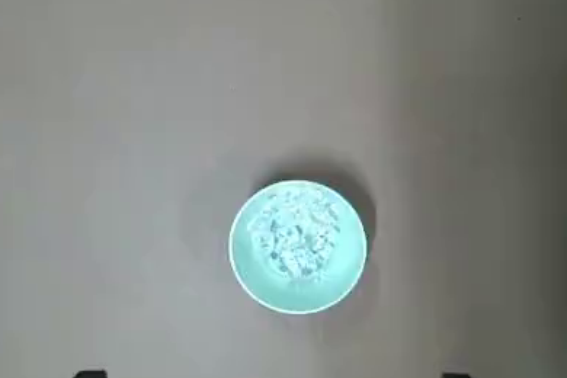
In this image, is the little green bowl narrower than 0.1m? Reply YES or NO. NO
